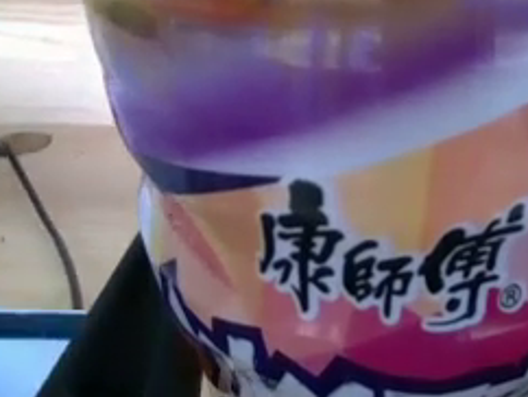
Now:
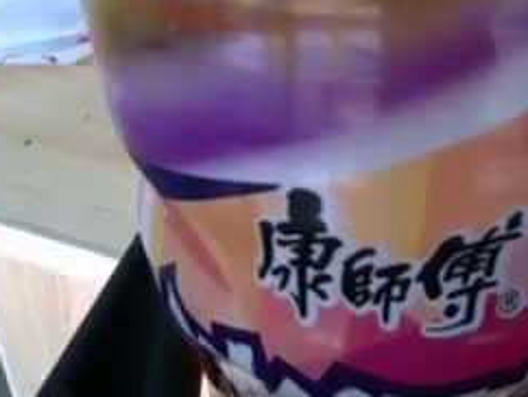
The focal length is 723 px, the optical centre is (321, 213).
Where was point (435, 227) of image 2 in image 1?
moved
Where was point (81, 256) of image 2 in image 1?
out of view
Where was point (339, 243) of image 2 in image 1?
moved
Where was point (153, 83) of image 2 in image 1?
on the gripper
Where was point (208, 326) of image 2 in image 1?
on the gripper
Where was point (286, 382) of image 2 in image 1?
on the gripper
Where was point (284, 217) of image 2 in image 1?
moved
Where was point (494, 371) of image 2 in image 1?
on the gripper
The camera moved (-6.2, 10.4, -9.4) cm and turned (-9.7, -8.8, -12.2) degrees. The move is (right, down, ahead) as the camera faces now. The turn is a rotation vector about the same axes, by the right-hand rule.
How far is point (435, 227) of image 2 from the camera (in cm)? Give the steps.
Same point in image 1: it moved, so can't triangulate
Depth by eye ≈ 6.6 cm
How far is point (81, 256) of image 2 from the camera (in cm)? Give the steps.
Same point in image 1: out of view, so can't triangulate
Depth by eye ≈ 29.9 cm
